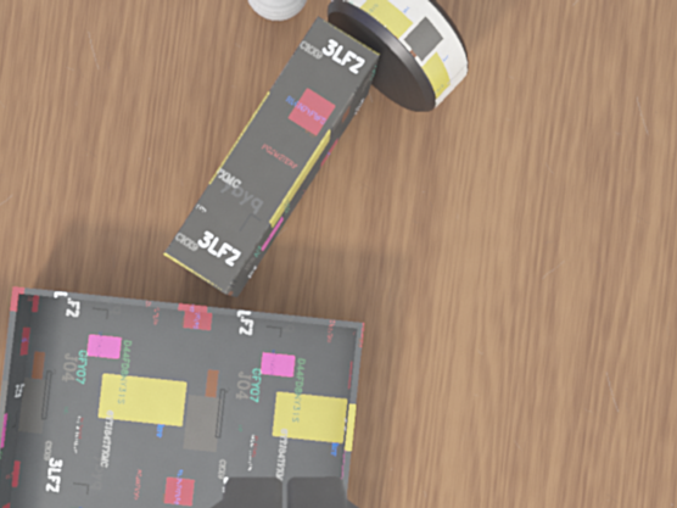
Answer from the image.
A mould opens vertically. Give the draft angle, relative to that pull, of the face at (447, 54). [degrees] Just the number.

45

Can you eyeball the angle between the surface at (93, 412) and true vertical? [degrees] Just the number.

90

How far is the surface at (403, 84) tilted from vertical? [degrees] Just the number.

0

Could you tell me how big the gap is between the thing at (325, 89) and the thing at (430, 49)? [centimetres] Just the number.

0.5

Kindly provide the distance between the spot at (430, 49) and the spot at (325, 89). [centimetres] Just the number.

5.9

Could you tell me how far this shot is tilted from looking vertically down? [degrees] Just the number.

5

